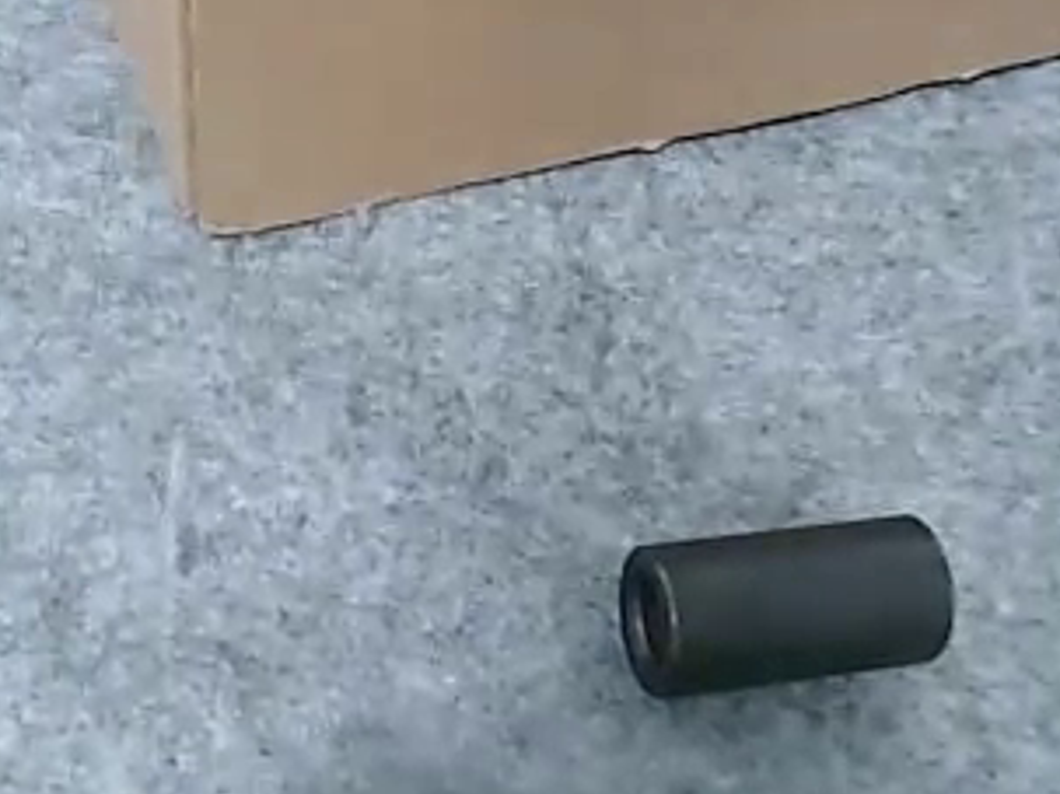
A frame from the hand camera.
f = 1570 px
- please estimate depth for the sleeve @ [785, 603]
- I'd say 17.8 centimetres.
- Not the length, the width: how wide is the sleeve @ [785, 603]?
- Close to 1.8 centimetres.
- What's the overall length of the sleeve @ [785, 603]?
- Roughly 3.7 centimetres at its longest.
